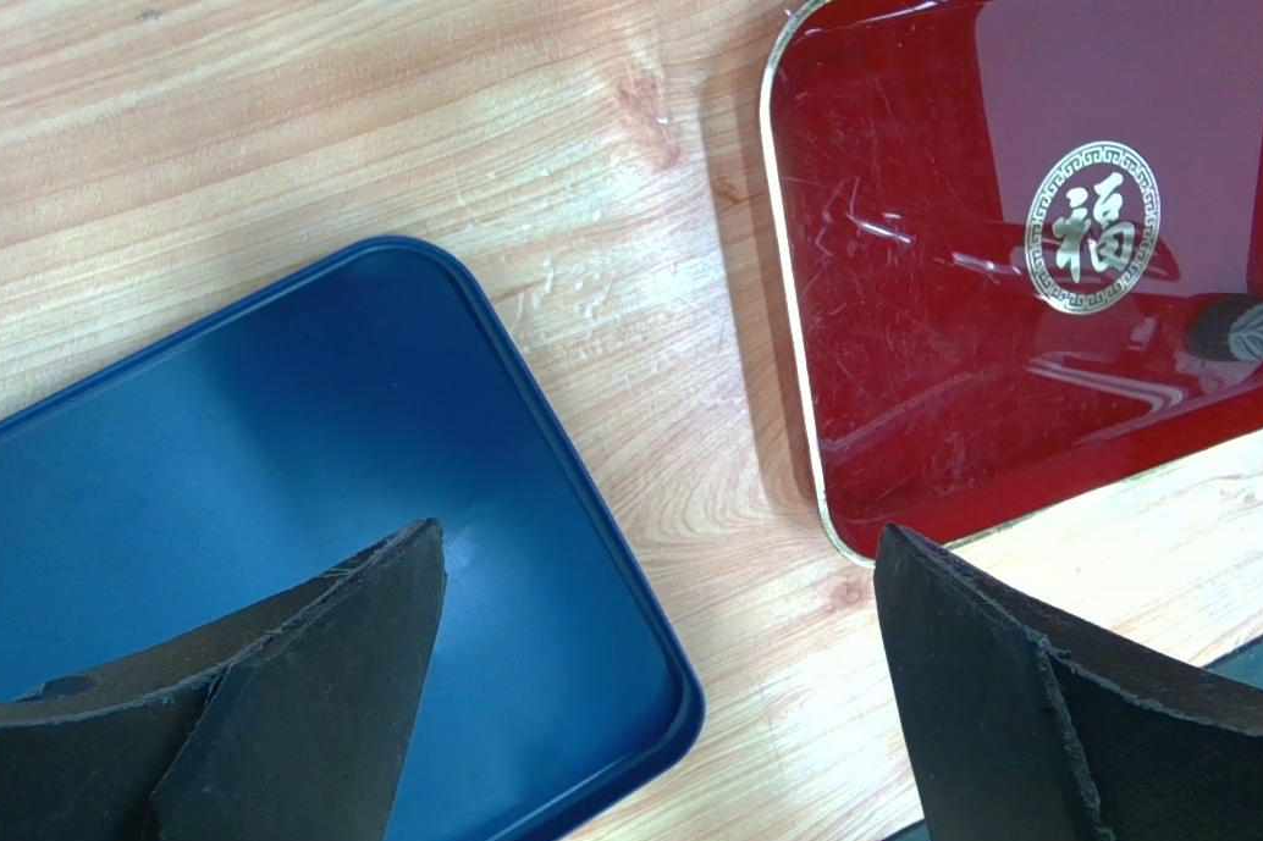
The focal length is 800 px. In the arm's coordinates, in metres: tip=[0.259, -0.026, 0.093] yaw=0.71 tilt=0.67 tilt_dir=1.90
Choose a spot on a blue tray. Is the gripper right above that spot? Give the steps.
Blue tray: pixel (334, 416)
Spot straight below the gripper: (577, 440)
Gap right in the image ≈ -0.065 m
Gap up in the image ≈ 0.011 m
Image right, in the arm's axes = (cos(yaw), sin(yaw)) = (cos(0.71), sin(0.71)) = (0.758, 0.652)
Image up, in the arm's axes = (-sin(yaw), cos(yaw)) = (-0.652, 0.758)
Move = gap right × image right + gap up × image up = -0.065 × (0.758, 0.652) + 0.011 × (-0.652, 0.758) = (-0.056, -0.034) m
Target = tip + move = (0.259, -0.026) + (-0.056, -0.034) = (0.203, -0.060) m
Distance to move = √((-0.056)² + (-0.034)²) = 0.066 m
Lined up (within 0.02 m)? 0.066 ≥ 0.02, so no
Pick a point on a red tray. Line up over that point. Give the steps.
Red tray: pixel (1093, 178)
Spot straight below the gripper: (577, 440)
Gap right in the image ≈ 0.171 m
Gap up in the image ≈ 0.077 m
Image right, in the arm's axes = (cos(yaw), sin(yaw)) = (cos(0.71), sin(0.71)) = (0.758, 0.652)
Image up, in the arm's axes = (-sin(yaw), cos(yaw)) = (-0.652, 0.758)
Move = gap right × image right + gap up × image up = 0.171 × (0.758, 0.652) + 0.077 × (-0.652, 0.758) = (0.079, 0.170) m
Target = tip + move = (0.259, -0.026) + (0.079, 0.170) = (0.338, 0.144) m
Distance to move = √(0.079² + 0.170²) = 0.187 m
Already lined up (within 0.02 m)? 0.187 ≥ 0.02, so no
